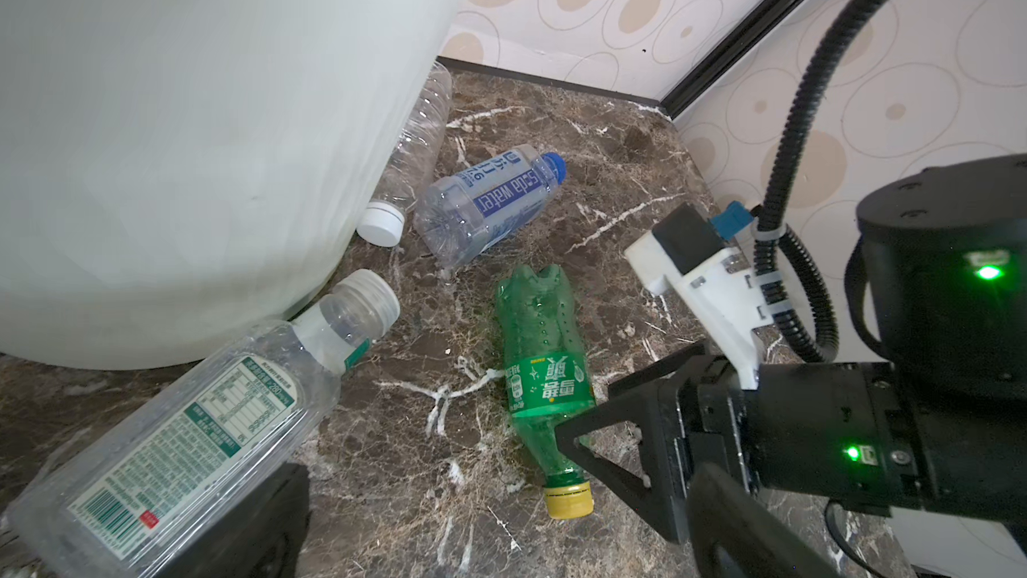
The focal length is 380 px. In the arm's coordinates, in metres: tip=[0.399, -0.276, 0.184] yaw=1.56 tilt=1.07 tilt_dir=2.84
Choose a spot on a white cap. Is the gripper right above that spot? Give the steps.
White cap: pixel (383, 219)
Where the gripper would land: (358, 504)
Offset right in the image ≈ -0.017 m (measured parallel to the ground, though from here the point appears right of the landing spot)
Offset up in the image ≈ 0.163 m
Image right, in the arm's axes = (cos(yaw), sin(yaw)) = (cos(1.56), sin(1.56)) = (0.011, 1.000)
Image up, in the arm's axes = (-sin(yaw), cos(yaw)) = (-1.000, 0.011)
Move = offset right × image right + offset up × image up = -0.017 × (0.011, 1.000) + 0.163 × (-1.000, 0.011) = (-0.163, -0.015) m
New position = tip + move = (0.399, -0.276) + (-0.163, -0.015) = (0.236, -0.291) m
Distance to move = √((-0.163)² + (-0.015)²) = 0.164 m
Lined up (within 0.02 m)? 0.164 ≥ 0.02, so no
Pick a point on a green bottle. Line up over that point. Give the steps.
Green bottle: pixel (550, 393)
Where the gripper would land: (358, 504)
Offset right in the image ≈ 0.102 m
Offset up in the image ≈ 0.058 m
Image right, in the arm's axes = (cos(yaw), sin(yaw)) = (cos(1.56), sin(1.56)) = (0.011, 1.000)
Image up, in the arm's axes = (-sin(yaw), cos(yaw)) = (-1.000, 0.011)
Move = offset right × image right + offset up × image up = 0.102 × (0.011, 1.000) + 0.058 × (-1.000, 0.011) = (-0.057, 0.103) m
New position = tip + move = (0.399, -0.276) + (-0.057, 0.103) = (0.342, -0.173) m
Distance to move = √((-0.057)² + 0.103²) = 0.118 m
Lined up already (within 0.02 m)? 0.118 ≥ 0.02, so no
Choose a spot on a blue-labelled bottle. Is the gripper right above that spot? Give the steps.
Blue-labelled bottle: pixel (481, 203)
Where the gripper would land: (358, 504)
Offset right in the image ≈ 0.046 m
Offset up in the image ≈ 0.181 m
Image right, in the arm's axes = (cos(yaw), sin(yaw)) = (cos(1.56), sin(1.56)) = (0.011, 1.000)
Image up, in the arm's axes = (-sin(yaw), cos(yaw)) = (-1.000, 0.011)
Move = offset right × image right + offset up × image up = 0.046 × (0.011, 1.000) + 0.181 × (-1.000, 0.011) = (-0.180, 0.048) m
New position = tip + move = (0.399, -0.276) + (-0.180, 0.048) = (0.219, -0.228) m
Distance to move = √((-0.180)² + 0.048²) = 0.186 m
Lined up (within 0.02 m)? 0.186 ≥ 0.02, so no
